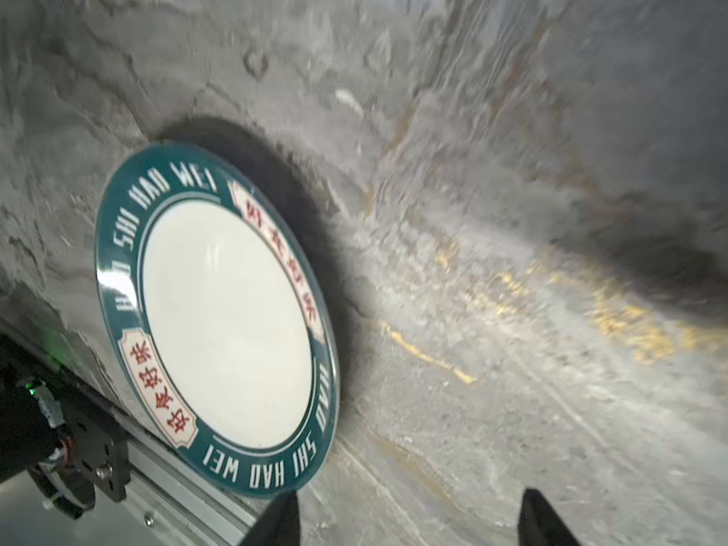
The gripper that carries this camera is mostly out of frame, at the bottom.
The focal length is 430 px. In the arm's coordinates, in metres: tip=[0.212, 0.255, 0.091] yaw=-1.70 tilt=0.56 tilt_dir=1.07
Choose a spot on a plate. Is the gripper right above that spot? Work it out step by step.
Plate: pixel (226, 322)
Where the gripper would land: (511, 359)
Error right in the image ≈ -0.148 m
Error up in the image ≈ -0.011 m (measured in the arm's xy plane; from this camera angle, the point appears above the landing spot)
Image right, in the arm's axes = (cos(yaw), sin(yaw)) = (cos(-1.70), sin(-1.70)) = (-0.129, -0.992)
Image up, in the arm's axes = (-sin(yaw), cos(yaw)) = (0.992, -0.129)
Move = error right · image right + error up · image up = -0.148 · (-0.129, -0.992) + (-0.011) · (0.992, -0.129) = (0.008, 0.148) m
Target = tip + move = (0.212, 0.255) + (0.008, 0.148) = (0.220, 0.403) m
Distance to move = √(0.008² + 0.148²) = 0.148 m
Lined up (within 0.02 m)? 0.148 ≥ 0.02, so no
